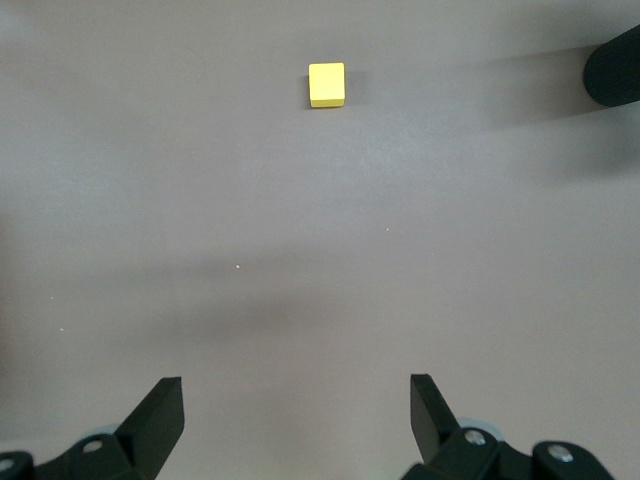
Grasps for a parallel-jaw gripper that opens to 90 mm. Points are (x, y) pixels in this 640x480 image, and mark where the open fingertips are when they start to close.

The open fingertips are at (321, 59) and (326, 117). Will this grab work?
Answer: Yes

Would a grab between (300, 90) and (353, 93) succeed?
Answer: Yes

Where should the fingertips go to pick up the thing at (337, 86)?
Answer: [[303, 88], [349, 88]]

